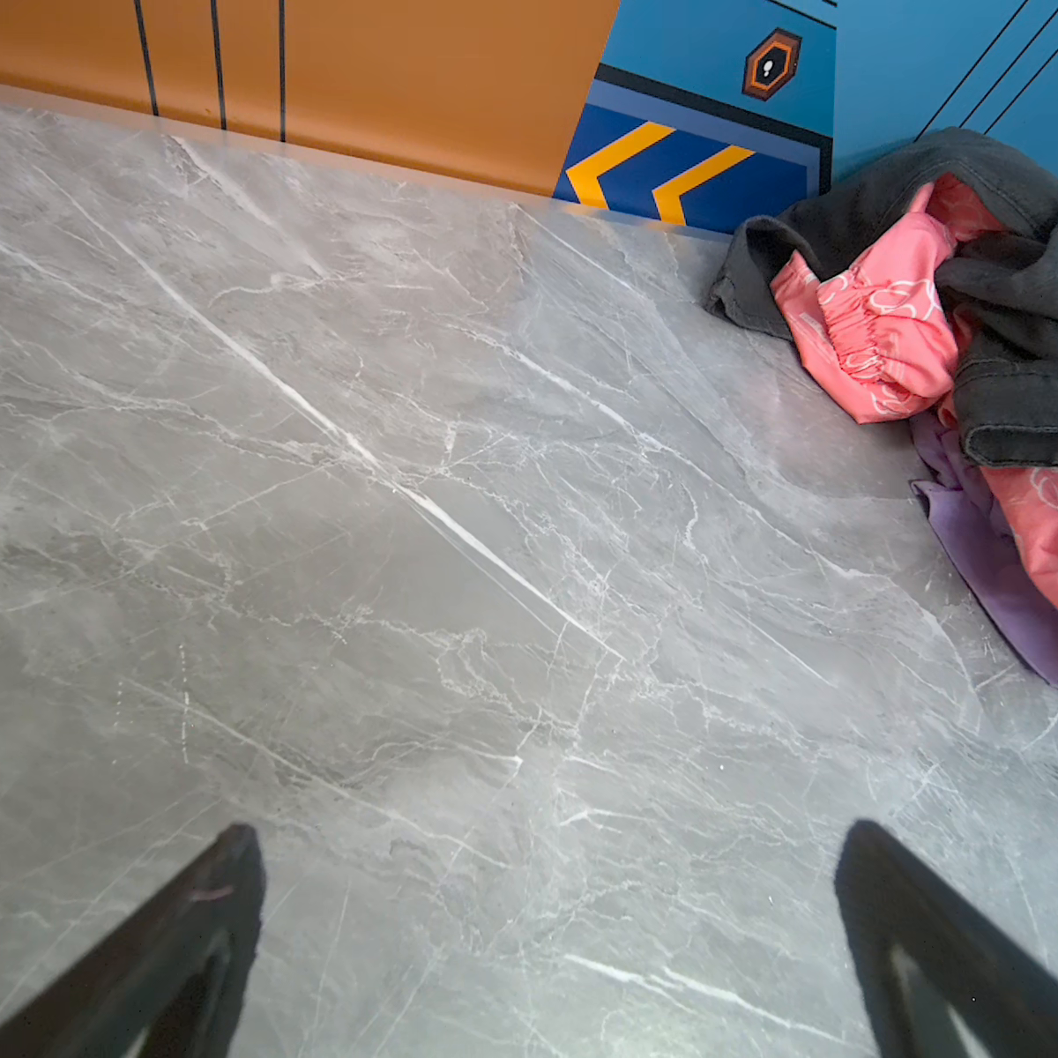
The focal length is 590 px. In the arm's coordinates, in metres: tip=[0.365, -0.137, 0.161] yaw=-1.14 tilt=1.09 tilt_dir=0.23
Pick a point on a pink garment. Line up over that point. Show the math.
Pink garment: at (875, 329)
Where the gripper would land: (404, 907)
Gap right in the picture ~ 0.280 m
Gap up in the picture ~ 0.330 m
Picture right, in the arm's axes = (cos(yaw), sin(yaw)) = (cos(-1.14), sin(-1.14)) = (0.418, -0.909)
Picture up, in the arm's axes = (-sin(yaw), cos(yaw)) = (0.909, 0.418)
Move = gap right * picture right + gap up * picture up = 0.280 * (0.418, -0.909) + 0.330 * (0.909, 0.418) = (0.417, -0.117) m
Goal = tip + move = (0.365, -0.137) + (0.417, -0.117) = (0.782, -0.254) m
Length of the move = sqrt(0.417**2 + (-0.117)**2) = 0.433 m
Lined up before moving (within 0.02 m)? 0.433 >= 0.02, so no
